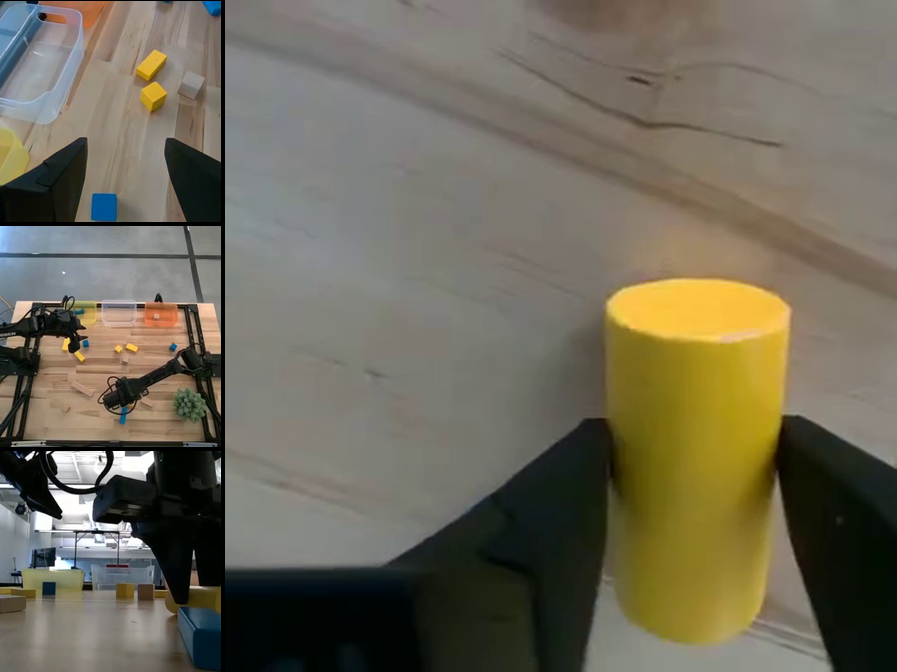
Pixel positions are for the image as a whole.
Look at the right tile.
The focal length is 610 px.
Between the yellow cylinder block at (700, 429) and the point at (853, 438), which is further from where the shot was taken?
the point at (853, 438)
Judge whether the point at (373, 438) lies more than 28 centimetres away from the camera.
No
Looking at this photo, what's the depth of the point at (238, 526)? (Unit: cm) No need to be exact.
Around 14 centimetres.
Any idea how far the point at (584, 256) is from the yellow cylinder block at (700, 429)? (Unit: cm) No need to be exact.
Best guess: 4 centimetres.
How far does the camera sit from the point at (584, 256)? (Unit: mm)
110 millimetres from the camera.
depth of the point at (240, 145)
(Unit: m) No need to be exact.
The point at (240, 145) sits about 0.11 metres away.
